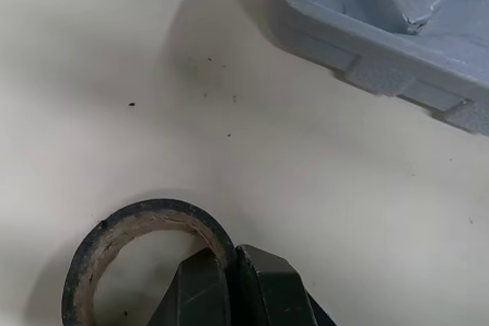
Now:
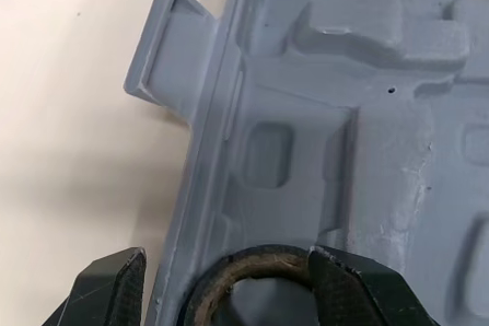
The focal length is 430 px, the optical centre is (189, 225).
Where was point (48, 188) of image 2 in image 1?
out of view
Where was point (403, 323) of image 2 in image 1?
on the gripper
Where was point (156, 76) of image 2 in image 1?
out of view
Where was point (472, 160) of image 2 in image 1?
out of view
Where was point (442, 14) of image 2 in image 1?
out of view
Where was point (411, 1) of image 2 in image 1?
out of view
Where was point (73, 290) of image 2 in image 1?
on the gripper
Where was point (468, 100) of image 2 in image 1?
out of view
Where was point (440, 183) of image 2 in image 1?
out of view
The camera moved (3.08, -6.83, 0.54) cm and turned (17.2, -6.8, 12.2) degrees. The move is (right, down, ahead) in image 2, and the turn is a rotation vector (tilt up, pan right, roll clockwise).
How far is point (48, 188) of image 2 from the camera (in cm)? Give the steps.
Same point in image 1: out of view, so can't triangulate
Depth by eye: about 14.3 cm
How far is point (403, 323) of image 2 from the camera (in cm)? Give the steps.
Same point in image 1: it moves with the camera, so can't triangulate
Depth by eye: about 6.7 cm
